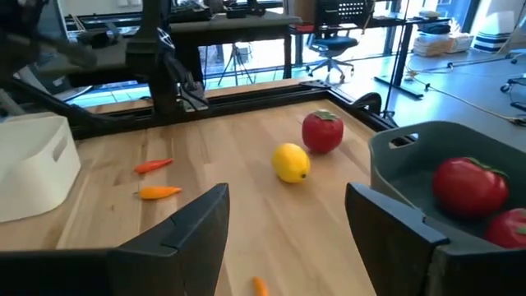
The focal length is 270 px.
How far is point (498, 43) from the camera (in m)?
4.379
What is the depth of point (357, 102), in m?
0.548
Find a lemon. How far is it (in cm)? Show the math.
Pixel: (291, 161)
Opposite edges: (276, 149), (305, 177)
Size in the image = √((305 − 276)² + (177 − 149)²) = 40 px
Real size ≈ 5.7 cm
Distance from the camera = focal length × real size ÷ size in the image = 270 × 5.7 ÷ 40 = 38.5 cm
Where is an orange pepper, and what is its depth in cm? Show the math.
Pixel: (154, 192)
Opposite edges: (138, 193), (177, 193)
Size in the image = 177 − 138 = 39 px
Real size ≈ 5.0 cm
Distance from the camera = focal length × real size ÷ size in the image = 270 × 5.0 ÷ 39 = 34.6 cm
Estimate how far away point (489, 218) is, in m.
0.299
